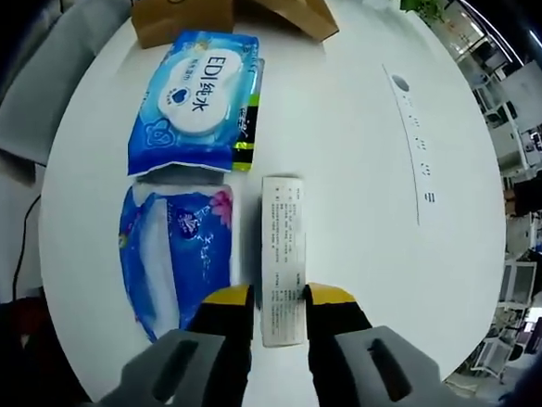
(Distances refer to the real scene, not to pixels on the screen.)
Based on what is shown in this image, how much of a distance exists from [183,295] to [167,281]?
0.01m

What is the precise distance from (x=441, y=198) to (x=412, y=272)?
0.13 m

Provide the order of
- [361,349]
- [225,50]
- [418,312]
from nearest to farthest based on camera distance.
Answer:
[361,349], [225,50], [418,312]

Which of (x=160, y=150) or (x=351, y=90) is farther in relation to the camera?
(x=351, y=90)

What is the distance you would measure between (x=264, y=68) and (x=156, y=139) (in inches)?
6.42

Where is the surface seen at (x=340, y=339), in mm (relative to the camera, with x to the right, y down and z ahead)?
(24, 48, 53)

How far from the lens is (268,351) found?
16.0 cm

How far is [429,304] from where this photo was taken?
7.55 inches

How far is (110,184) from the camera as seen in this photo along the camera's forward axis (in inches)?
6.38

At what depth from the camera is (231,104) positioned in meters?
0.15

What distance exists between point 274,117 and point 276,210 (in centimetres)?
11.8

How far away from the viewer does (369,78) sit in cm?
23.2

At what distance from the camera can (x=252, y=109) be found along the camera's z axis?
19.1cm

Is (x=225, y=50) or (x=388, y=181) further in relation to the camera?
(x=388, y=181)

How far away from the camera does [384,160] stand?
0.688 ft

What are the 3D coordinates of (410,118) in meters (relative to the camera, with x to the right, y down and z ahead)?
(0.225, -0.137, 0.233)

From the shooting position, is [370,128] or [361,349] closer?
[361,349]

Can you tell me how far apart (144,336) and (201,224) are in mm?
163

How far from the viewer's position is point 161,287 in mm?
104

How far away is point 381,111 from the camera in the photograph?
223 mm

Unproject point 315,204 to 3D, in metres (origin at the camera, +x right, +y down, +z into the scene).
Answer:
(0.044, 0.001, 0.189)

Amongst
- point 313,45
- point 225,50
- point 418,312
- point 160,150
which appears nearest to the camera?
point 160,150

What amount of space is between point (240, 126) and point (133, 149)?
99mm
